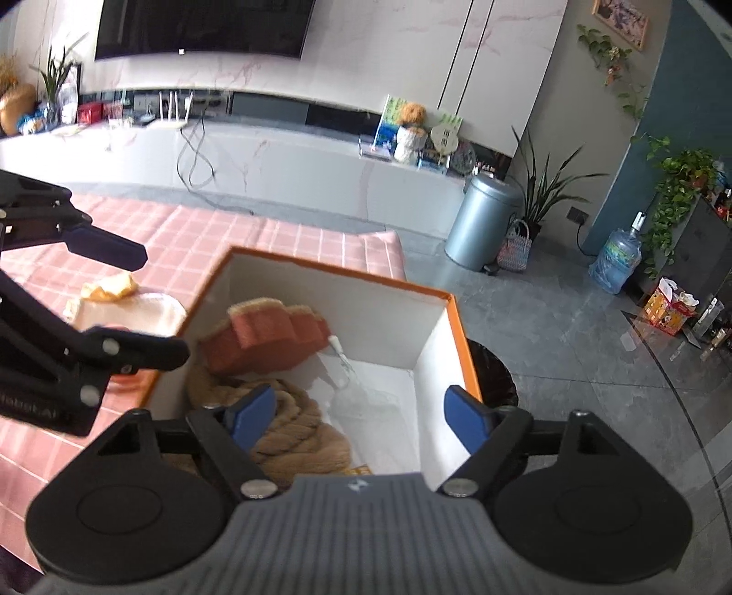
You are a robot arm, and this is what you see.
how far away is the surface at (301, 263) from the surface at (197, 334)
The distance from the surface at (197, 334) to the surface at (301, 263) is 0.11 m.
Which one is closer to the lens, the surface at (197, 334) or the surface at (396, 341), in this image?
Of the surface at (197, 334) and the surface at (396, 341), nearest the camera position is the surface at (197, 334).
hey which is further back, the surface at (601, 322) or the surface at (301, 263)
When the surface at (601, 322) and the surface at (301, 263) are compared by camera distance, the farther is the surface at (601, 322).
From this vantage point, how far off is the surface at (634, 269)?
The camera sees the surface at (634, 269) at a depth of 1.73 m.
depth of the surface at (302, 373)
The photo places the surface at (302, 373) at a depth of 0.35 m.
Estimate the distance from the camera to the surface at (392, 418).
The z-distance from the camera to the surface at (392, 418) is 0.33 m.
